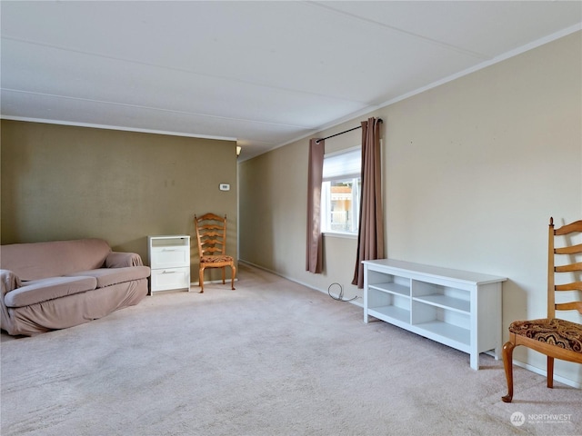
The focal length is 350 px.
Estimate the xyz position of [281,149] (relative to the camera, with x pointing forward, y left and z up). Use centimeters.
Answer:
(625, 17, 124)

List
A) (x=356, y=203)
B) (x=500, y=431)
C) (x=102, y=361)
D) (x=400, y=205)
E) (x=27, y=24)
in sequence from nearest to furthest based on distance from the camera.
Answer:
1. (x=500, y=431)
2. (x=27, y=24)
3. (x=102, y=361)
4. (x=400, y=205)
5. (x=356, y=203)

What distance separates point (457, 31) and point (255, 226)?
559 cm

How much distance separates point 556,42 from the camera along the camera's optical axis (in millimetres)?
2410

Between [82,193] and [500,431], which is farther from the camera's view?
[82,193]

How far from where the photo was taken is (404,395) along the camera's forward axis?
2.19 metres

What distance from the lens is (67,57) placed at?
9.05 ft

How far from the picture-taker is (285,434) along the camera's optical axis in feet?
5.93

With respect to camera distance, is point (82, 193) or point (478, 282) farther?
point (82, 193)

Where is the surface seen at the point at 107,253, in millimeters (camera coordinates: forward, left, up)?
(4711, 2492, -489)

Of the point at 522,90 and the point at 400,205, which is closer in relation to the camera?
the point at 522,90

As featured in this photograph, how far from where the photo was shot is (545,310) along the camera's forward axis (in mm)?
2480

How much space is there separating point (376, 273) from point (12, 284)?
358cm

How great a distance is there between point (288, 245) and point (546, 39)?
4.40m

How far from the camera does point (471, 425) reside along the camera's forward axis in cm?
188

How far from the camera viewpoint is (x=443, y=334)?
288cm

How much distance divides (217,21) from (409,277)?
2.54 m

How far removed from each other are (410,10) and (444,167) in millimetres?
1552

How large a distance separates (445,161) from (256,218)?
464 cm

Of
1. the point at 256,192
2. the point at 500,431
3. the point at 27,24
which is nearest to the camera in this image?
the point at 500,431

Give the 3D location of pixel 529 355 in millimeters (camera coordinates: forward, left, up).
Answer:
(2588, -1783, -1029)

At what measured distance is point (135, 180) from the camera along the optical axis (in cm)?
519

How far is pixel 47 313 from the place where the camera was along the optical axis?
3342 mm
